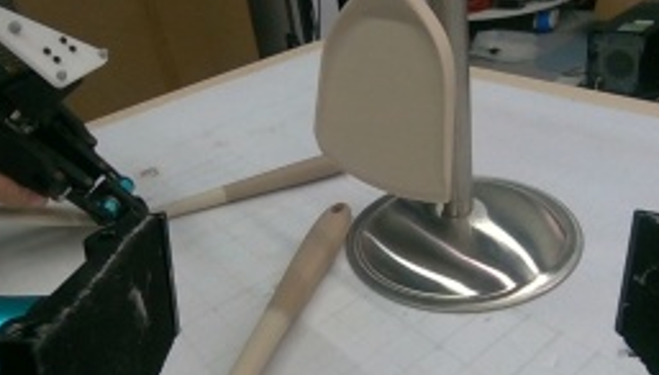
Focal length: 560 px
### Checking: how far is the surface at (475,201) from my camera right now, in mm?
370 millimeters.

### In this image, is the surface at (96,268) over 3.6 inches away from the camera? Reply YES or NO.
NO.

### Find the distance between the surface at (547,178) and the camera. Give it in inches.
15.9 inches.

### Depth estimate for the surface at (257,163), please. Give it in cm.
50.6 centimeters.

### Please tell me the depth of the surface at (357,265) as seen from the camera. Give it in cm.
34.5 centimeters.

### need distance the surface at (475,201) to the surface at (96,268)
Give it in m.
0.324 meters.

